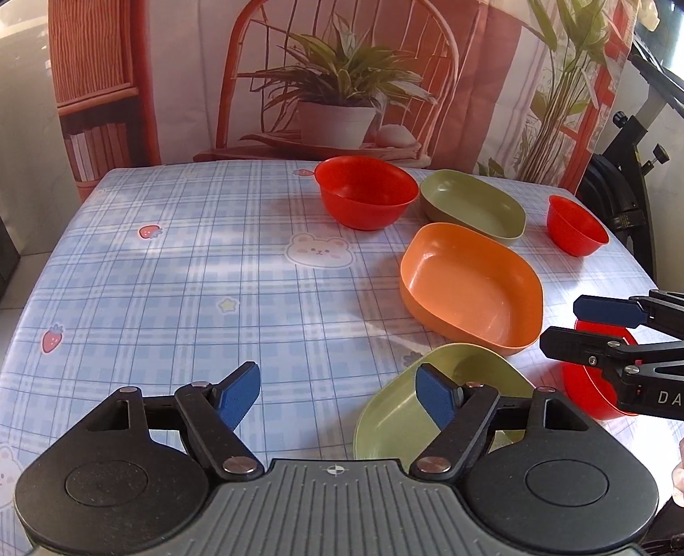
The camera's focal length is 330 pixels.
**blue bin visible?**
no

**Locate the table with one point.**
189,265

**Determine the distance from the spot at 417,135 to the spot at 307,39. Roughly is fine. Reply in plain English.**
Measured point to point, the spot at 417,135 and the spot at 307,39 are 263 mm apart.

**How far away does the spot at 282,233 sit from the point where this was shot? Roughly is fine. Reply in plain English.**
In camera coordinates, the spot at 282,233 has a depth of 315 mm.

